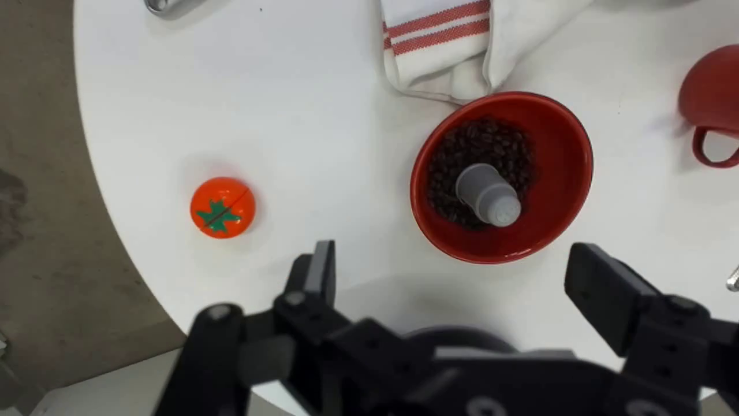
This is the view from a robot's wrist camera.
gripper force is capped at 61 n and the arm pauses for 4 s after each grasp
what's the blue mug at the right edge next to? the mug is red, not blue
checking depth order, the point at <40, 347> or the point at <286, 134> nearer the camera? point at <286, 134>
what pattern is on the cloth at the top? stripes
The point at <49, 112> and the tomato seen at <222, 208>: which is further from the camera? point at <49, 112>
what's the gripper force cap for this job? 61 n
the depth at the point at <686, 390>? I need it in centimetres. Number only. 7.9
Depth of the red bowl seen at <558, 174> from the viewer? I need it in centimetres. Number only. 41.2
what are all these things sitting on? a round white table
